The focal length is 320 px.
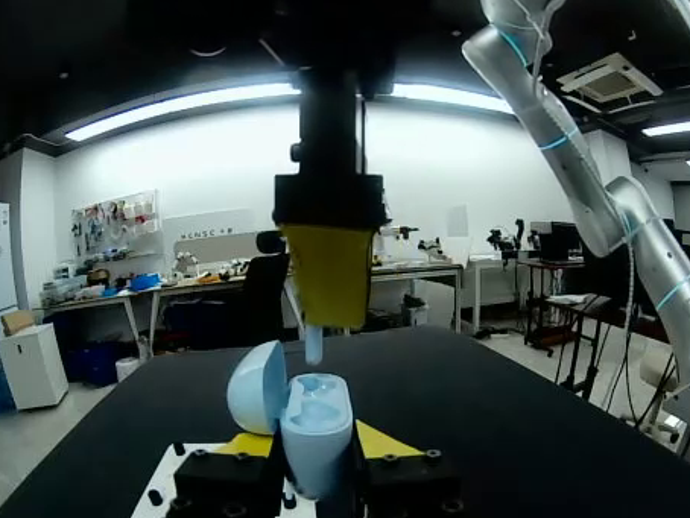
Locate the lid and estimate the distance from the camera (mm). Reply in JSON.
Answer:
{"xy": [257, 388], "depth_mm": 95}

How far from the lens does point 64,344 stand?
208.8cm

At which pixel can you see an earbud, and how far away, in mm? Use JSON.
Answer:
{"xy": [313, 345], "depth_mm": 108}

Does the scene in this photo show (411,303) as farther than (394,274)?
Yes

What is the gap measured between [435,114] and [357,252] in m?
3.70

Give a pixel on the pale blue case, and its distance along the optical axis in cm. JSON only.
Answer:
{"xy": [313, 439], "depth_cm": 8.9}

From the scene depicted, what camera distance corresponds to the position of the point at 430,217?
3215mm

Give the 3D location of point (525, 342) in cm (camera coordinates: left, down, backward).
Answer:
(-168.0, 70.9, -255.9)

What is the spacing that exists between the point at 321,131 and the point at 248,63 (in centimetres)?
321.2

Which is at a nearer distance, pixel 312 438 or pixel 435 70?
pixel 312 438

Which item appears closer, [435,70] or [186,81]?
[186,81]

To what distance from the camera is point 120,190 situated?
2.76m

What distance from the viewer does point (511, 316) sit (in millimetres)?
3344

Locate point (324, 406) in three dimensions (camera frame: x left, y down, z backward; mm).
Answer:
(7, 51, -103)

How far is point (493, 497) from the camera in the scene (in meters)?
0.19

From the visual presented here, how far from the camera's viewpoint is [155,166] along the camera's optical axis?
111.25 inches

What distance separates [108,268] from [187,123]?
68.47 inches

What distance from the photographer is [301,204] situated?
7.8 cm

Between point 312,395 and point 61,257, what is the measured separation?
4077 millimetres

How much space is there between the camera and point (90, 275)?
257.4 centimetres
